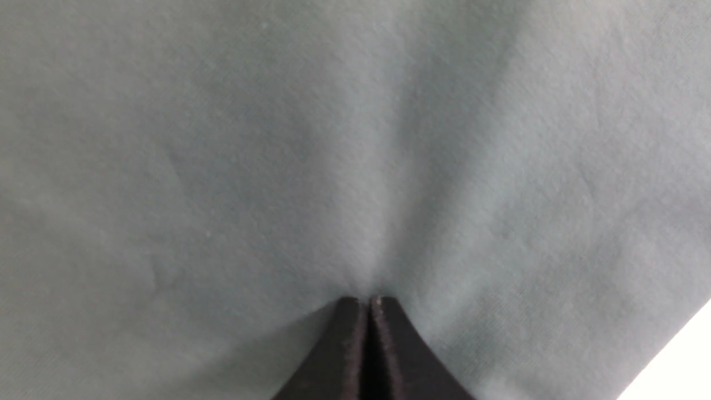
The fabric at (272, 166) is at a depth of 10.2 cm.
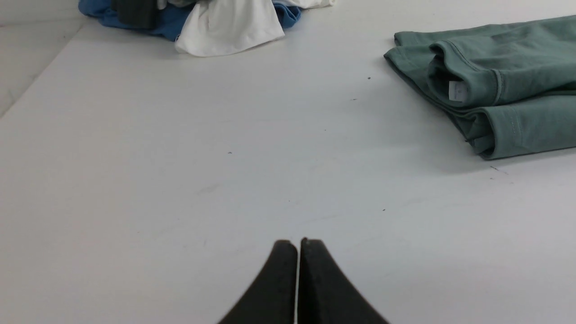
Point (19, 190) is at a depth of 36.3 cm.
